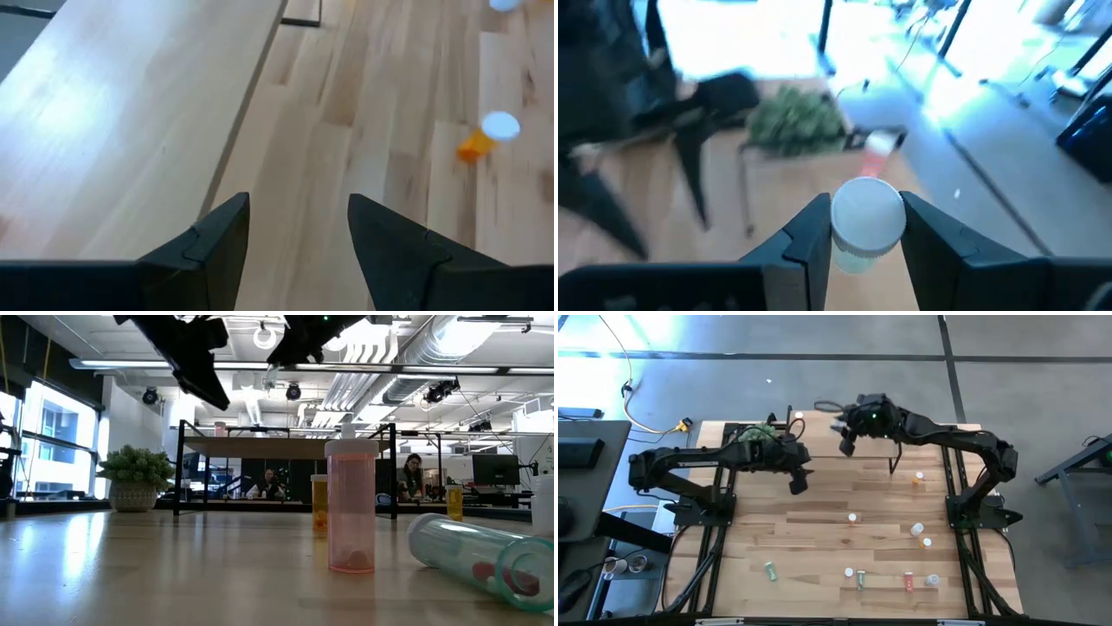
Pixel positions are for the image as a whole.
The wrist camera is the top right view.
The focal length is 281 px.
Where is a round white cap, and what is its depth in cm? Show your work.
Pixel: (868, 222)
Endpoints: (867, 177), (867, 256)
Size in pixels = 256 - 177 = 79 px
True size ≈ 2.7 cm
Depth = focal length · true size / size in pixels = 281 · 2.7 / 79 = 9.6 cm
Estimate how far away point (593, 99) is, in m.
0.155
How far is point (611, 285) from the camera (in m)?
0.035
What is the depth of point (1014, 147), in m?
2.195
